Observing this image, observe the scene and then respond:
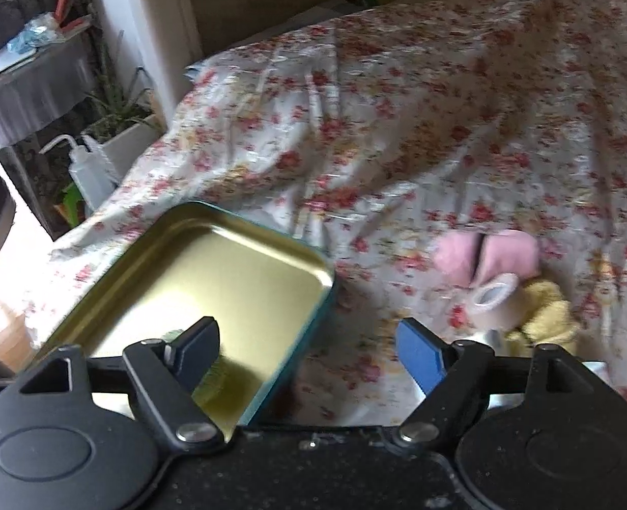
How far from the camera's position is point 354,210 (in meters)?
0.375

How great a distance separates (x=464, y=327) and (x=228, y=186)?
27.1 centimetres

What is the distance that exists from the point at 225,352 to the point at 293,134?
0.730ft

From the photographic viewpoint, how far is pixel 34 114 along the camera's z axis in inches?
22.61

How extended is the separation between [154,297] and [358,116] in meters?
0.271

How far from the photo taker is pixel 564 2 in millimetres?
479

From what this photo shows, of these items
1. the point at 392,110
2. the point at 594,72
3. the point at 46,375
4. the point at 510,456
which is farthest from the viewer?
the point at 594,72

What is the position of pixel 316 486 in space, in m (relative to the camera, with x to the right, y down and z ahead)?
(0.001, 0.034, 0.048)

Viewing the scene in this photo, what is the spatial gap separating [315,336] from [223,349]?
0.078 meters

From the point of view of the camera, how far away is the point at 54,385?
7.1cm

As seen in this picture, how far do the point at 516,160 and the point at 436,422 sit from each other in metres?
0.405

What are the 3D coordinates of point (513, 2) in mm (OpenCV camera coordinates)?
(343, -420, 474)

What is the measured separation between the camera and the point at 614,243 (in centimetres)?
29.4

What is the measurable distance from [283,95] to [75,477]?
396mm

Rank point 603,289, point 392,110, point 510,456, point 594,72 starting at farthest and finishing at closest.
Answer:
point 594,72 > point 392,110 > point 603,289 > point 510,456

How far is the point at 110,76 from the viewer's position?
73.1cm

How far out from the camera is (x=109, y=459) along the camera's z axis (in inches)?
1.83

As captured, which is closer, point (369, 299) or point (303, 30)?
point (369, 299)

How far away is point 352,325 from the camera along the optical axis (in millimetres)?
316

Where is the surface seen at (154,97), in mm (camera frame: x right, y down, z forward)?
(-266, -258, 555)

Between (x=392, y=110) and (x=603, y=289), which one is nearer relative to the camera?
(x=603, y=289)

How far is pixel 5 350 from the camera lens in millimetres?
750

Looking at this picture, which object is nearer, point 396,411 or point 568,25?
point 396,411
